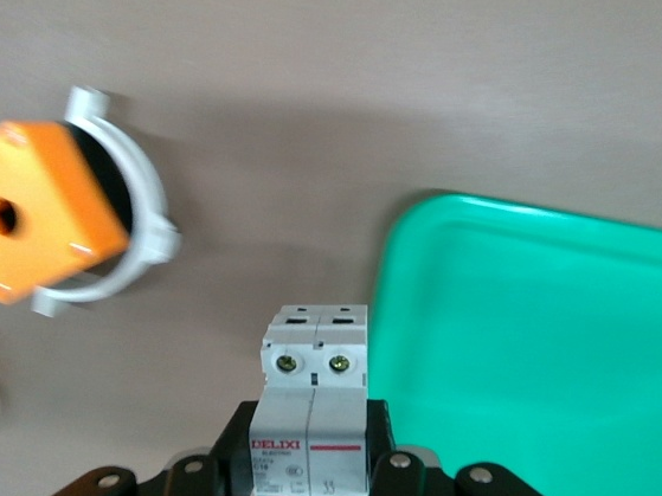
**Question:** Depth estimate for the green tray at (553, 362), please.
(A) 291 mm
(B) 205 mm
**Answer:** (A) 291 mm

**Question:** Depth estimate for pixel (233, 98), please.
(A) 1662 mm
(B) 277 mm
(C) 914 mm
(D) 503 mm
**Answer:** (B) 277 mm

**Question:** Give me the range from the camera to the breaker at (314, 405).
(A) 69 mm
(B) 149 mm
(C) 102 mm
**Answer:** (B) 149 mm

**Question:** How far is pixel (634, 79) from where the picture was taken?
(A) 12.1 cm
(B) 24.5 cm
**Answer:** (B) 24.5 cm

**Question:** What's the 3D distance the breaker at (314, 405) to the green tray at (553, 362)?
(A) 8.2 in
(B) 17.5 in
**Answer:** (A) 8.2 in

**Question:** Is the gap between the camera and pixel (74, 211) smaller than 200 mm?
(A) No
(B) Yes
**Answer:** (A) No

